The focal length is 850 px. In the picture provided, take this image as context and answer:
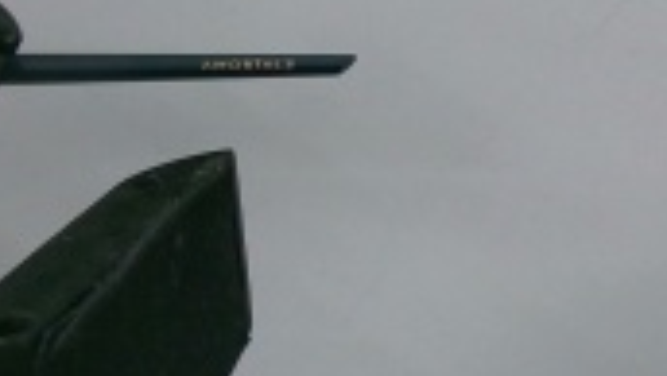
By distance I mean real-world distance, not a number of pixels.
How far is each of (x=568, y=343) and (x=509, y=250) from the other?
0.137 ft

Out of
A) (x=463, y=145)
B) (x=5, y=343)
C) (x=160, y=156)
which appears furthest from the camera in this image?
(x=160, y=156)

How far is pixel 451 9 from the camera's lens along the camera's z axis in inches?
15.47

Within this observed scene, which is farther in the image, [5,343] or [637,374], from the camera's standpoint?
[637,374]

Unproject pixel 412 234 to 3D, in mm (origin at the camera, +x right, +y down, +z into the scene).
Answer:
(28, 16, 299)

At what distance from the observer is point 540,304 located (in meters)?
0.265

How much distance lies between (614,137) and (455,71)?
3.14 inches

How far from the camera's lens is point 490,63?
0.357 m

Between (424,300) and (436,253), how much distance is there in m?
0.020

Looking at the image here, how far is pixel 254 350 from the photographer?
27.9 cm

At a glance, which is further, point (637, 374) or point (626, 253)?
point (626, 253)

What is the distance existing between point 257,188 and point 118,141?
0.071 metres

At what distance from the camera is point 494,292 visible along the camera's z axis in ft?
0.895

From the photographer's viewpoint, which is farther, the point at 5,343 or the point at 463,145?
the point at 463,145

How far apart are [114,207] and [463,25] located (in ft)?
1.043

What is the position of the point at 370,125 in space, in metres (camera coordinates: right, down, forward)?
(0.016, -0.025, 0.344)

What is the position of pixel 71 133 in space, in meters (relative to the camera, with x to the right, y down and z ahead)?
(-0.104, -0.023, 0.378)

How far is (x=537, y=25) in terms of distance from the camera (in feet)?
1.220

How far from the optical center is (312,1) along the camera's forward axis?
1.371 ft

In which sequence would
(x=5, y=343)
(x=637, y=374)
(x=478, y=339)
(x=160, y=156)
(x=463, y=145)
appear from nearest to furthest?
(x=5, y=343) < (x=637, y=374) < (x=478, y=339) < (x=463, y=145) < (x=160, y=156)

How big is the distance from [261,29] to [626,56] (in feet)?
0.559

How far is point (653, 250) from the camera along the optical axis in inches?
10.59

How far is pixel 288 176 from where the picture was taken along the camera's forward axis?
1.092 ft
